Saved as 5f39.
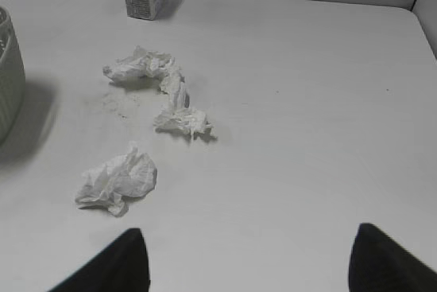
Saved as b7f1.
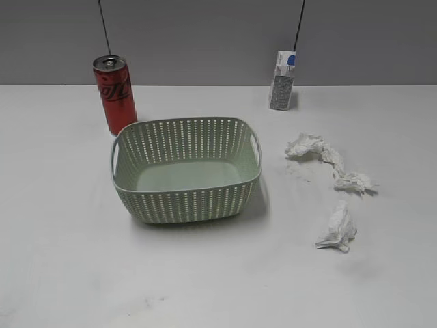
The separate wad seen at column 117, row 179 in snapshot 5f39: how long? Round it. 8 cm
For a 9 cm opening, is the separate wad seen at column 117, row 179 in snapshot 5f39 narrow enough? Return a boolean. True
